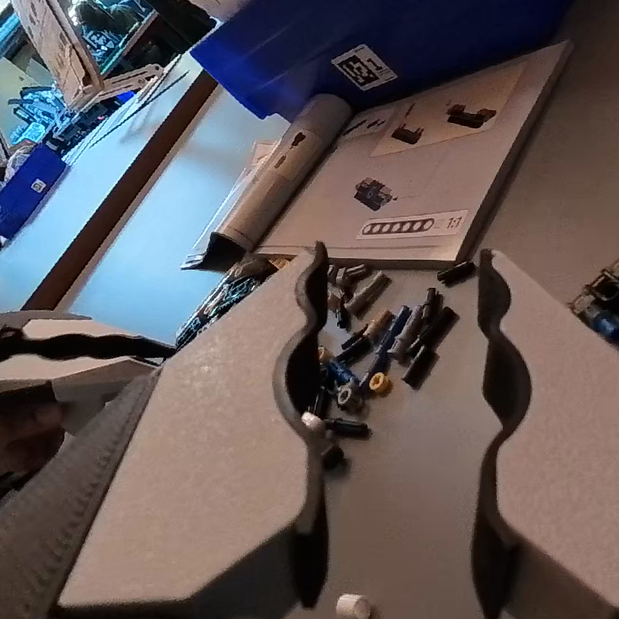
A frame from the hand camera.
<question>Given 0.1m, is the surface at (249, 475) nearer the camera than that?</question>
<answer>yes</answer>
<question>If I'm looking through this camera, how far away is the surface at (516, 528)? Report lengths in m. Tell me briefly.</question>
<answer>The surface at (516, 528) lies at roughly 0.068m from the camera.</answer>
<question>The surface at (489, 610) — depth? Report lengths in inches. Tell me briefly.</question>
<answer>The surface at (489, 610) has a depth from the camera of 5.5in.</answer>
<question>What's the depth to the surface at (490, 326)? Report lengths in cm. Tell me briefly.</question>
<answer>Measured from the camera, the surface at (490, 326) is 12.4cm away.</answer>
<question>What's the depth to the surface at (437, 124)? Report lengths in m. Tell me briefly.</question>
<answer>The camera sees the surface at (437, 124) at a depth of 0.327m.</answer>
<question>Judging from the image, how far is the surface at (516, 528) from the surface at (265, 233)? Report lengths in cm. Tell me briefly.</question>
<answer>The surface at (516, 528) and the surface at (265, 233) are 35.5cm apart.</answer>
